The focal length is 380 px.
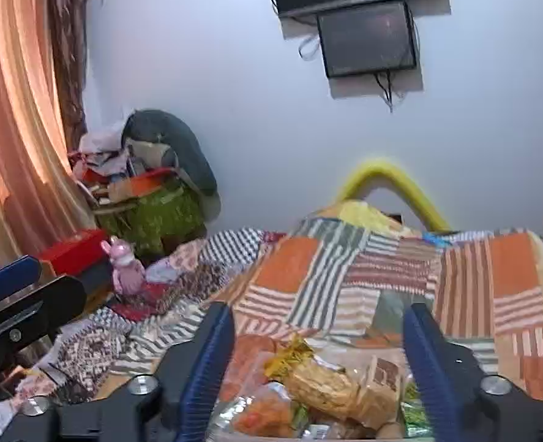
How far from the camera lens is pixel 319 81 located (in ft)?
5.321

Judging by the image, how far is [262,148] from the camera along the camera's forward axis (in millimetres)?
1859

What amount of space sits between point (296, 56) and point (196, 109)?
2.032 feet

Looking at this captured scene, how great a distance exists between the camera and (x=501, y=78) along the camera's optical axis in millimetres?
1280

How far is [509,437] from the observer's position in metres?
0.055

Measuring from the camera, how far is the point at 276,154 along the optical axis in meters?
1.840

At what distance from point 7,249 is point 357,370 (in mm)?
1763

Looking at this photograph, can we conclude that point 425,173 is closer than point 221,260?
No

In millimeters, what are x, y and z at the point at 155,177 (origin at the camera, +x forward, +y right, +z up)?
(1833, -585, 215)

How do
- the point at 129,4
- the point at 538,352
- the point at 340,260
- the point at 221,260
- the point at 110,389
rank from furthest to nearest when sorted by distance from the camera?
the point at 129,4, the point at 221,260, the point at 340,260, the point at 110,389, the point at 538,352

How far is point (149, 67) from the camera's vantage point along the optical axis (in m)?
1.950

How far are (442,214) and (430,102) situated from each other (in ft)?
1.690

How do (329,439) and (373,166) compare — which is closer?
(329,439)

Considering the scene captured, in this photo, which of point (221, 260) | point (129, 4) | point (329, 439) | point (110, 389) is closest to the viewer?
point (329, 439)

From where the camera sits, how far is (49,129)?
5.839 feet

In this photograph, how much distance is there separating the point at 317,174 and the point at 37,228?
145.8 centimetres

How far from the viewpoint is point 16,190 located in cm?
161.4

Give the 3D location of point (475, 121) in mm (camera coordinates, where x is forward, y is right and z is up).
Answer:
(1398, 852, 428)

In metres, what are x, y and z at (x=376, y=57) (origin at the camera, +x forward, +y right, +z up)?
(1.404, 0.416, 0.671)

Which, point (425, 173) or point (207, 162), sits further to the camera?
point (207, 162)

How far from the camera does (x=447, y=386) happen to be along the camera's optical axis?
0.253ft

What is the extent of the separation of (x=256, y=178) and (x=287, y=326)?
4.193 ft

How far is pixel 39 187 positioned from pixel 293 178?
4.396 feet
